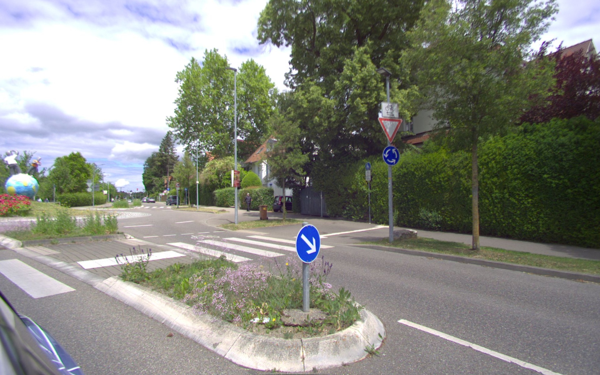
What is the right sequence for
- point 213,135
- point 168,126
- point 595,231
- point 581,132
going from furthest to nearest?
1. point 168,126
2. point 213,135
3. point 581,132
4. point 595,231

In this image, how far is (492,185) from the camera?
11.0 m

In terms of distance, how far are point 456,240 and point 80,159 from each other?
2386 inches

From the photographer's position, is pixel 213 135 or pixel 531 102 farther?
pixel 213 135

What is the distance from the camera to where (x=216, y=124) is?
5099 centimetres

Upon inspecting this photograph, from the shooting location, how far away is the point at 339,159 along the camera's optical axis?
19588mm

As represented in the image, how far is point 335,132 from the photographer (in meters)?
18.0

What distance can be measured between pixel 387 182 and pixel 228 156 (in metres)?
37.0

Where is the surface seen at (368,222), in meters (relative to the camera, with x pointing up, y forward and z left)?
(-1.92, 17.15, -4.04)

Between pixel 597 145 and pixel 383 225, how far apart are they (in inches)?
332

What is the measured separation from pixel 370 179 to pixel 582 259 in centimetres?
1013

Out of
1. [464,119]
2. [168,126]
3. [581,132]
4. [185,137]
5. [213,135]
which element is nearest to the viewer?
[464,119]

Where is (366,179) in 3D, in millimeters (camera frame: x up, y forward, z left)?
(357, 17055, -3897)

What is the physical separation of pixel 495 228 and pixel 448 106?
18.9ft

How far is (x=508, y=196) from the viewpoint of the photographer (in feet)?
34.7

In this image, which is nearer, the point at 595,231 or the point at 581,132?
the point at 595,231

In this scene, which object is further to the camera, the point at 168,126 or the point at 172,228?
the point at 168,126

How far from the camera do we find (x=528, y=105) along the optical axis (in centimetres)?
657

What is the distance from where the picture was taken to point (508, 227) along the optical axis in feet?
35.0

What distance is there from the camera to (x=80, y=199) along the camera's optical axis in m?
49.2

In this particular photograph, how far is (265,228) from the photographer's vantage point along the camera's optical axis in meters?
14.8

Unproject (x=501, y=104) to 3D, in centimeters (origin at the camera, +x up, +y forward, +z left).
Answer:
(173, 679, -448)

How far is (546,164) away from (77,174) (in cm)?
6089
